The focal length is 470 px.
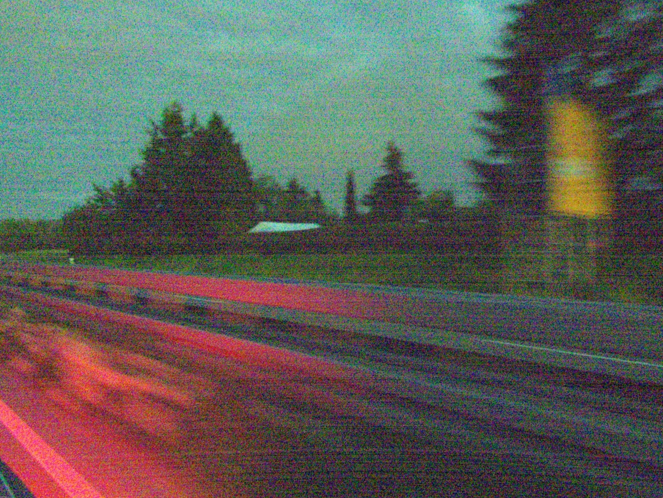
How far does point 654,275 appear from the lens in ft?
43.0

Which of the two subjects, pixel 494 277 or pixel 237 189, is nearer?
pixel 494 277

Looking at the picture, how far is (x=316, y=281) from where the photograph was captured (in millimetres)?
20853

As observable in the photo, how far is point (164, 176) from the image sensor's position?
47.9 meters

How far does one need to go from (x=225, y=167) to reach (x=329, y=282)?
2226cm

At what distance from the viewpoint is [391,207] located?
137 ft

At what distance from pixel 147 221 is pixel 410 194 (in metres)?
25.9

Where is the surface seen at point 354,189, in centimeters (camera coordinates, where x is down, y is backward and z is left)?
(-558, -4467, -222)

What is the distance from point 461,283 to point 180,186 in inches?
1106

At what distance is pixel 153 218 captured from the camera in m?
47.2

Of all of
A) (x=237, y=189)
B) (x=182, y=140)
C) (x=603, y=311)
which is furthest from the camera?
(x=182, y=140)

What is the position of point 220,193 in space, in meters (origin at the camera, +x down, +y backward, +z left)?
(-4.43, -39.26, 9.11)

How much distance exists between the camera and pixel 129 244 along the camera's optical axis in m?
50.8

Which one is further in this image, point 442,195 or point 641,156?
point 442,195

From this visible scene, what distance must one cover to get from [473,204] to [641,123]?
23.0 m

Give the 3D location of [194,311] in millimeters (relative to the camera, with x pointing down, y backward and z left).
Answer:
(1522, -12107, 3445)

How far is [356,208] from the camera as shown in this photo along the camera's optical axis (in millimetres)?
44302

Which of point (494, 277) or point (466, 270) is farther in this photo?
point (466, 270)

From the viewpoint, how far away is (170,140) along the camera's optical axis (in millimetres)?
48958

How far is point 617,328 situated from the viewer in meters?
9.32

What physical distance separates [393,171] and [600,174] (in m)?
28.8

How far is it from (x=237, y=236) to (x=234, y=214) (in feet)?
5.74

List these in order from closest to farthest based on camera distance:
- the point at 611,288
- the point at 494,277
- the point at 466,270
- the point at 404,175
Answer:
the point at 611,288 < the point at 494,277 < the point at 466,270 < the point at 404,175
